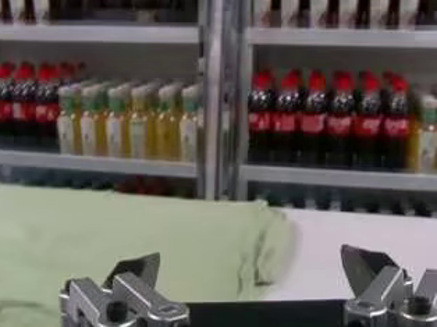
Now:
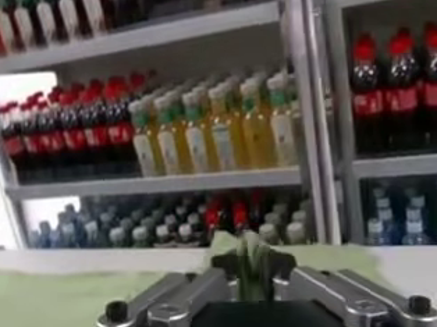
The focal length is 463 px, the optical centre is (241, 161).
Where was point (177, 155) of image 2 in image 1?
[95, 139]
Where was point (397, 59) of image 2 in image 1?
[284, 91]
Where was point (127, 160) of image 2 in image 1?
[48, 137]
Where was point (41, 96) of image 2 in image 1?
out of view
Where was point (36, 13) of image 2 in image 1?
out of view
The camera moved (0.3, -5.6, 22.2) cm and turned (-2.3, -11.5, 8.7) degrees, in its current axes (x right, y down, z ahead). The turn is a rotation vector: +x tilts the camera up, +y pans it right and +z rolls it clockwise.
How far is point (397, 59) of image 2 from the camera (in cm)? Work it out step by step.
In image 1: (284, 91)
Lens distortion: small
Corrected for the turn = (284, 91) rotated by (2.3, 11.5, -8.7) degrees = (368, 56)
Parallax in x = 368 - 397 = -29 px
Pixels from centre = 368 - 241 = 127 px
Depth = (focal length × move right - pixels from centre × move ahead) / parallax = (463 × 0.3 - 127 × 22.2) / (-29) = (138.9 - 2819.4) / (-29) = -2680.5 / (-29) = 92.4 cm
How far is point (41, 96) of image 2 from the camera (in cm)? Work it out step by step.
In image 1: out of view, so can't triangulate
Depth by eye ≈ 138.1 cm
